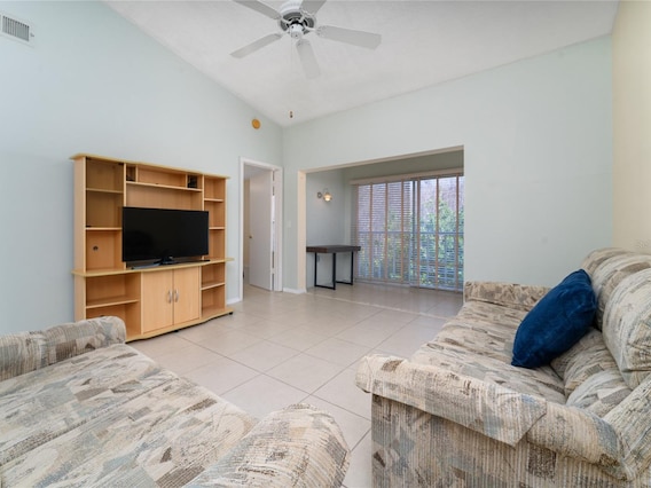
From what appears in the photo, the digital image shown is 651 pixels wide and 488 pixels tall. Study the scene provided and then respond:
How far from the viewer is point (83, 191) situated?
8.31ft

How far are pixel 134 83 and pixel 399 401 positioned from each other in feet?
13.5

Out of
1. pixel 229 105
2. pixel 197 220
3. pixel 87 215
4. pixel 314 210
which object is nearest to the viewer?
pixel 87 215

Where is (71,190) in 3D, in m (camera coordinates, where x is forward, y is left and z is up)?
(2.72, 2.59, 0.54)

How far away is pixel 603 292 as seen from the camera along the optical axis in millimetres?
1438

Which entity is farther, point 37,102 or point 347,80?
point 347,80

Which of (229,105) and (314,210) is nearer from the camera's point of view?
(229,105)

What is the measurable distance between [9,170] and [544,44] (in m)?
5.17

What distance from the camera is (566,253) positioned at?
301 centimetres

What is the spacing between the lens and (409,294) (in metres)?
5.25

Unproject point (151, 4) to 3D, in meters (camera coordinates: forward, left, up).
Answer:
(2.80, 1.80, 2.48)

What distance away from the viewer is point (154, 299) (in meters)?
2.92

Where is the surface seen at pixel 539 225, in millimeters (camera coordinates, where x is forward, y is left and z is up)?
(3121, -2245, 200)

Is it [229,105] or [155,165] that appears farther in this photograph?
[229,105]

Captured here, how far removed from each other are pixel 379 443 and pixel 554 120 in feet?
11.4

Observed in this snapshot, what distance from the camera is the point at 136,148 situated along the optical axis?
3.21m

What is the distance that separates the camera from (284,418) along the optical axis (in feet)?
2.59

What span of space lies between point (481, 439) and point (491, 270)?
2.82 metres

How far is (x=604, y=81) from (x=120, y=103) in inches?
194

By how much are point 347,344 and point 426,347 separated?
132 cm

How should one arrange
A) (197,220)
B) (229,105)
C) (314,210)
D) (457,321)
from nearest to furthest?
1. (457,321)
2. (197,220)
3. (229,105)
4. (314,210)

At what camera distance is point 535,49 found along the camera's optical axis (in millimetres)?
2984

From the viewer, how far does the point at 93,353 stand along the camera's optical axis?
1.43 meters
